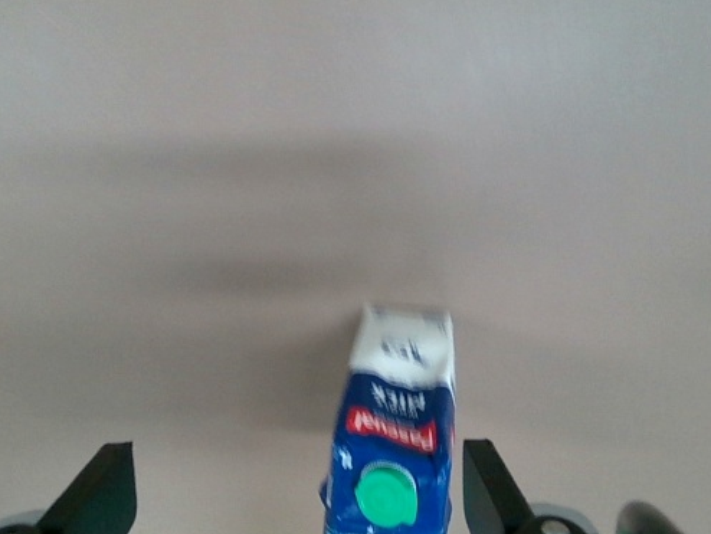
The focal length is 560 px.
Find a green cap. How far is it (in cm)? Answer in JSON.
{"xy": [385, 492], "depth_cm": 31.4}
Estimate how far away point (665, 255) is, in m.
0.451
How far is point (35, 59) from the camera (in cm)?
47.0
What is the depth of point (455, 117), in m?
0.443
